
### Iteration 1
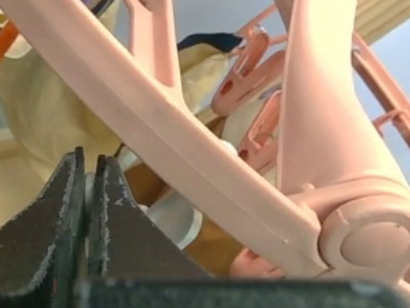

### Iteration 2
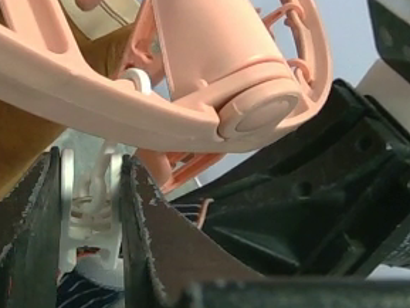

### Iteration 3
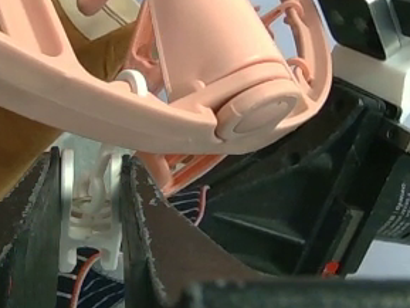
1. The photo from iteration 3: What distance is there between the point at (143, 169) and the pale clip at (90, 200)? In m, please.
Around 0.023 meters.
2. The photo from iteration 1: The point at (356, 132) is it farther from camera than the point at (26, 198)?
no
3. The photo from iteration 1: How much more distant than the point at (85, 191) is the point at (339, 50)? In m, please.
That's about 0.074 meters.
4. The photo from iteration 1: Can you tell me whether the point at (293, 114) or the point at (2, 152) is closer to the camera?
The point at (293, 114), by the look of it.
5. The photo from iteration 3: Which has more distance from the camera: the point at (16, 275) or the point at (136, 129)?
The point at (136, 129) is further away.
